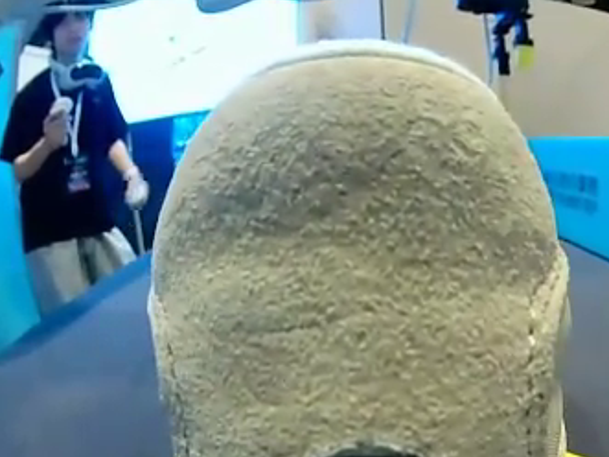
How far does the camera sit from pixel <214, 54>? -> About 69 in.
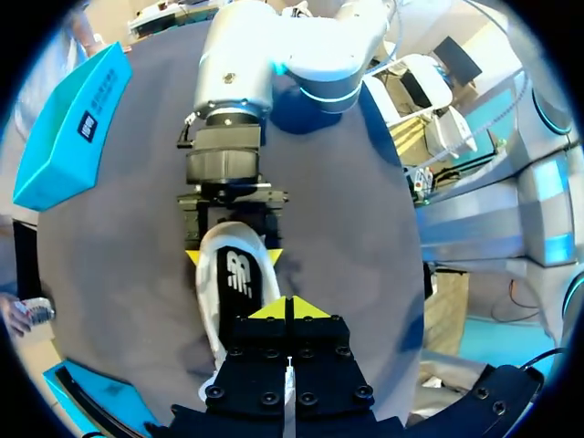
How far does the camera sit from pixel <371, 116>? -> About 14 in.
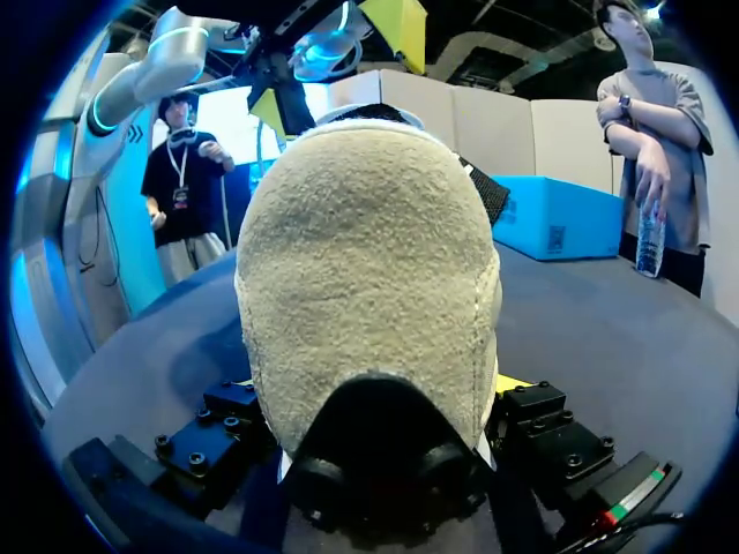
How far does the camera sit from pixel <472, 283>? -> About 2 in.
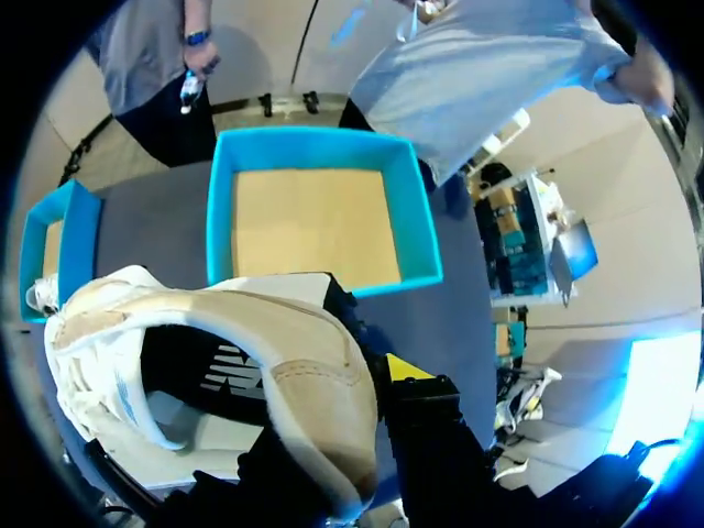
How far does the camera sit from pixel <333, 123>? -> About 56 in.
